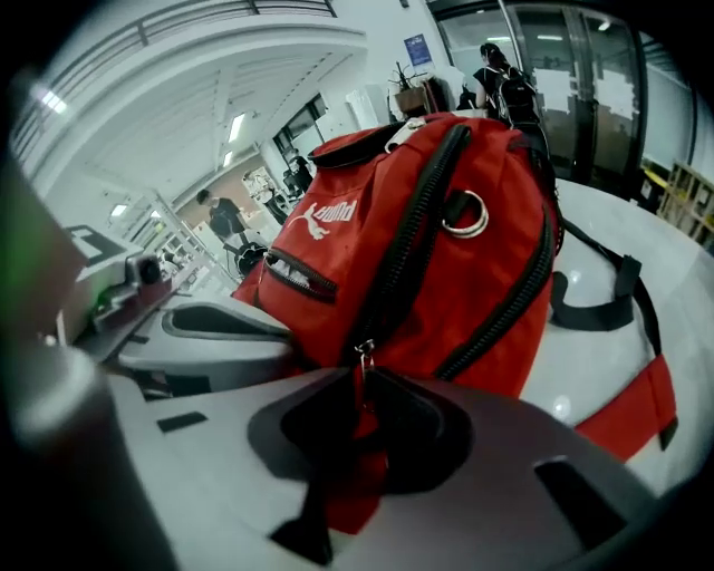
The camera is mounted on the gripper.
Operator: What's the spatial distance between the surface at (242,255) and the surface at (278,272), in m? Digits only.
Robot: 1.577
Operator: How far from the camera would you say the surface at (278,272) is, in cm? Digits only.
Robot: 17.4
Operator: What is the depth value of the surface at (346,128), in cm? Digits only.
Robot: 221.6
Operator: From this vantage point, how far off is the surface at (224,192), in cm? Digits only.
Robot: 386.2
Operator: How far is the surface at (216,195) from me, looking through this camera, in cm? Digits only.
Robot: 373.1
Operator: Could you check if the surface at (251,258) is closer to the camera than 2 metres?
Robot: yep
